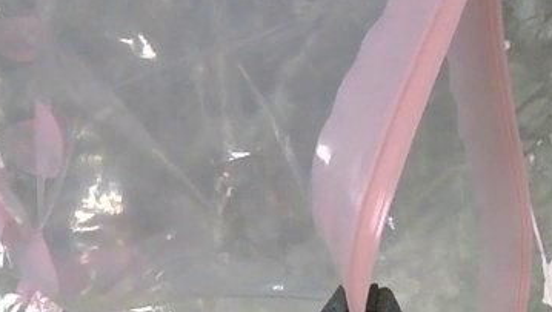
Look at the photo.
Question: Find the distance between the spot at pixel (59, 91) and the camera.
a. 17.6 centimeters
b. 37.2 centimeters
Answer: b. 37.2 centimeters

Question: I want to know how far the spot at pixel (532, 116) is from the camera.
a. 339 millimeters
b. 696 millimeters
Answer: a. 339 millimeters

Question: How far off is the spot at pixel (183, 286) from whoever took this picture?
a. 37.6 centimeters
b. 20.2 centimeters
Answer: a. 37.6 centimeters

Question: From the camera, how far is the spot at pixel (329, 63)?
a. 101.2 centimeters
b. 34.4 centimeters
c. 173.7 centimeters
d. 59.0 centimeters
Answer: b. 34.4 centimeters

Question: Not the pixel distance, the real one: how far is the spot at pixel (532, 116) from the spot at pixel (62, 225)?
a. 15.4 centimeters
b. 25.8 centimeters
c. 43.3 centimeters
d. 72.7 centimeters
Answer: b. 25.8 centimeters

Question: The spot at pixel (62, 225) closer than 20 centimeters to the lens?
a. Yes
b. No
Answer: b. No

